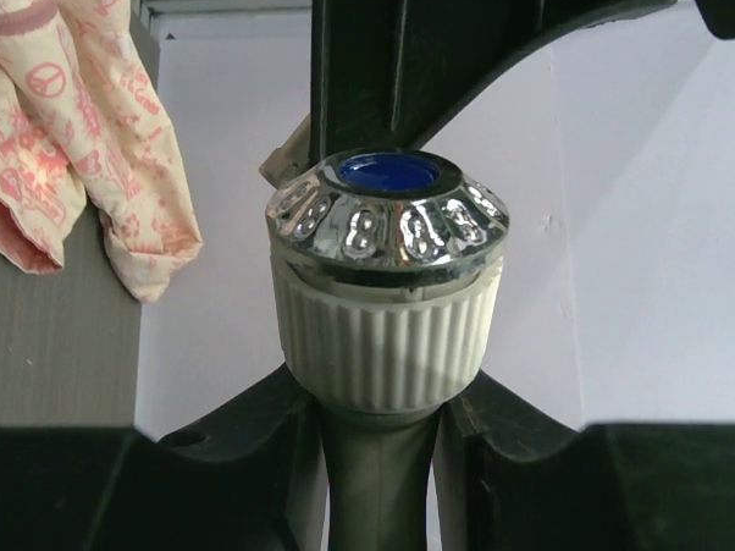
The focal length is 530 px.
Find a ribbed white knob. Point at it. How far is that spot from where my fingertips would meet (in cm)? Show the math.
Where the fingertips would meet: pixel (377, 328), depth ≈ 14.9 cm
Ribbed white knob: pixel (381, 356), depth ≈ 8.1 cm
Ahead = object depth - fingertip depth = 8.1 - 14.9 = -6.8 cm
Right of the fingertips ≈ 0.2 cm
Down from the fingertips ≈ -0.4 cm
Distance = √(ahead² + right² + down²) = √((-6.8)² + 0.2² + (-0.4)²) = 6.8 cm
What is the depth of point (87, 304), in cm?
56.5
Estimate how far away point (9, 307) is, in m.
0.448
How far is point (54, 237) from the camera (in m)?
0.472
